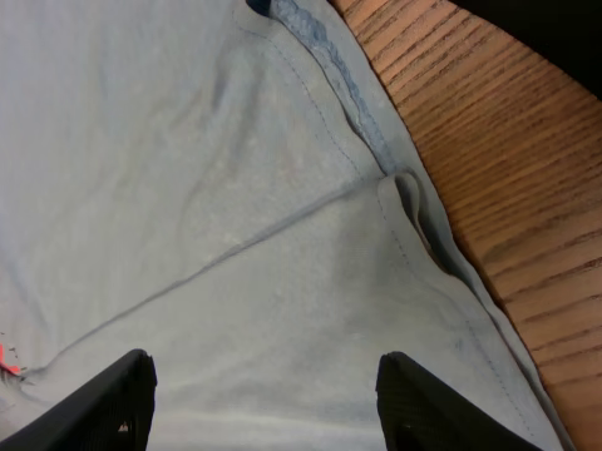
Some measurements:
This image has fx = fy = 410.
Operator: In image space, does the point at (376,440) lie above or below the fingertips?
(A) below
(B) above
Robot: A
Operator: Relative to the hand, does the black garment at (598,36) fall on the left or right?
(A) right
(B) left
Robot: A
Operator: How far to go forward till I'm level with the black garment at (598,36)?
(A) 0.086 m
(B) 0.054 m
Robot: B
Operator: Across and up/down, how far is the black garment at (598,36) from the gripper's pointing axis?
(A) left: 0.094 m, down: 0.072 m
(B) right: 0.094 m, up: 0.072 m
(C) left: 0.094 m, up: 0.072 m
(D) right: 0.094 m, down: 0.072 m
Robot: B
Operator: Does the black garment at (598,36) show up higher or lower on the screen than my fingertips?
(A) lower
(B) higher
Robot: B
